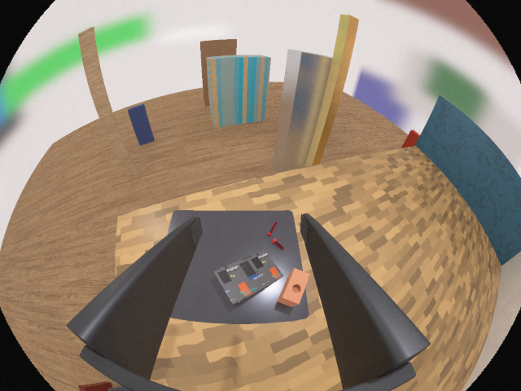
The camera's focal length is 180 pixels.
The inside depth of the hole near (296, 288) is 1.4 cm.
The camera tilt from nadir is 40°.
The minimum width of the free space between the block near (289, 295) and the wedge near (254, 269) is 0.8 cm.
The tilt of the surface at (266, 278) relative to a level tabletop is 21°.
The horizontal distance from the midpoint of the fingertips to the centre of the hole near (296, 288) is 8.7 cm.
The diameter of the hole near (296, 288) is 1.6 cm.
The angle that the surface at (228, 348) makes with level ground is 0°.
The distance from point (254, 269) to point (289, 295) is 9.9 cm.
